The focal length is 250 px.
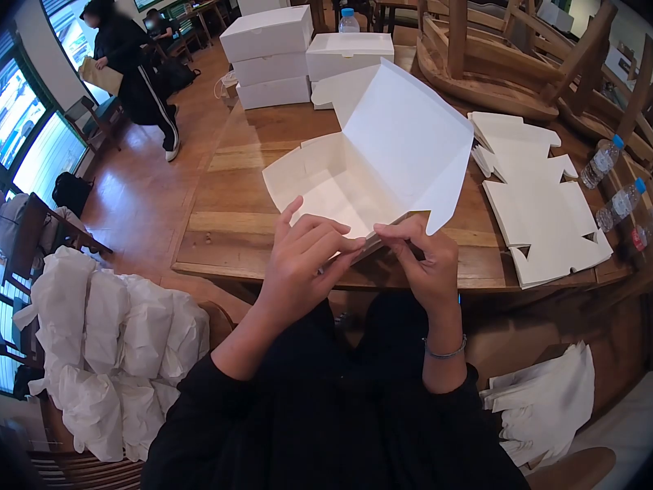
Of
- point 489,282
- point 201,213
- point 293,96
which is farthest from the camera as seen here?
point 293,96

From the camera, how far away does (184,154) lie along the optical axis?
153.3 centimetres

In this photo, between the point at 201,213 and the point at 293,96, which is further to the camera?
the point at 293,96

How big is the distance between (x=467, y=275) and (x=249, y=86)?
1.821 feet

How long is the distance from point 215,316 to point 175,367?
209 millimetres

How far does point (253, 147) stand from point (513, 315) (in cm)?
73.1

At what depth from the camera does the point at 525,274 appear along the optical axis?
0.917ft

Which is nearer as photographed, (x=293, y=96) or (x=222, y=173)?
(x=222, y=173)

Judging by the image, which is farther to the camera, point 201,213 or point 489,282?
point 201,213

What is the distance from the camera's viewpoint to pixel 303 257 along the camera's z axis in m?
0.235

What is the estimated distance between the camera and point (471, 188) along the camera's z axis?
1.212 ft

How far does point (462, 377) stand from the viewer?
0.957ft

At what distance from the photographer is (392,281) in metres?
0.326

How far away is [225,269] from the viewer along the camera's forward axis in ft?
1.174

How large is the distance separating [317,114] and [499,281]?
46.4cm

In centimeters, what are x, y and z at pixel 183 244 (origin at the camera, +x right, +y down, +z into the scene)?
(-24.5, 0.1, 38.1)

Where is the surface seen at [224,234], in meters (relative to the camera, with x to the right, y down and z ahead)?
(-0.165, -0.016, 0.381)

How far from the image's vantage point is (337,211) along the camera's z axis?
0.375 m

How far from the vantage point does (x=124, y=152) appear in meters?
1.802

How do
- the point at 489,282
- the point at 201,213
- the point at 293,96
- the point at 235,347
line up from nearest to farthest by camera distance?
1. the point at 235,347
2. the point at 489,282
3. the point at 201,213
4. the point at 293,96

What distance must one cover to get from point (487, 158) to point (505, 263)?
18.7cm

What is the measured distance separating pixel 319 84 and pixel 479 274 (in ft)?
1.169

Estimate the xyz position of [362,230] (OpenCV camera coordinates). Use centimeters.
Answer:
(5.1, -2.1, 35.6)
